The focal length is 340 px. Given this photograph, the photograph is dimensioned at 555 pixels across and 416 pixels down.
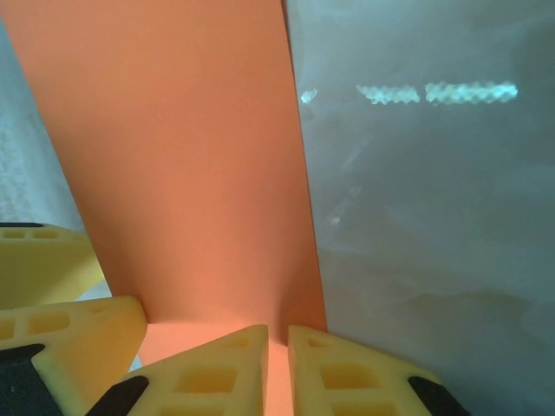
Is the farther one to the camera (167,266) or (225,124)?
(167,266)

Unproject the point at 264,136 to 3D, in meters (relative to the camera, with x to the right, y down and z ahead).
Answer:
(-0.003, -0.016, 0.074)

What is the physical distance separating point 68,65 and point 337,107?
0.243 feet

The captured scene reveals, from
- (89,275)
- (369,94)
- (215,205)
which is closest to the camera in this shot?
(369,94)

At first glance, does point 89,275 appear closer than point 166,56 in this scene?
No

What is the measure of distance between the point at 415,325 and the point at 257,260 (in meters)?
0.039

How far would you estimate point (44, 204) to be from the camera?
20.7cm

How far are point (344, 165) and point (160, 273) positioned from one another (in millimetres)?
67

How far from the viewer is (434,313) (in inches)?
2.59

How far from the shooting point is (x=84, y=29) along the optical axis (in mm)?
83

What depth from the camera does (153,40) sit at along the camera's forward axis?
0.252 feet

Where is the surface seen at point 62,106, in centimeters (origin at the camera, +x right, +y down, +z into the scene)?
(-6.1, -3.0, 9.6)

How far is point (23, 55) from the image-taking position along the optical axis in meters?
0.096

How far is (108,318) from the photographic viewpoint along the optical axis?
0.096 meters

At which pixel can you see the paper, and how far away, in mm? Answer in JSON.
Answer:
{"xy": [182, 174], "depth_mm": 88}

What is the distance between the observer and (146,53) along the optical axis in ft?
0.258

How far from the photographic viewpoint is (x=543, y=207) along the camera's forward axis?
0.163 feet

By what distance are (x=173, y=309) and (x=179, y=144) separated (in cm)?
5.4
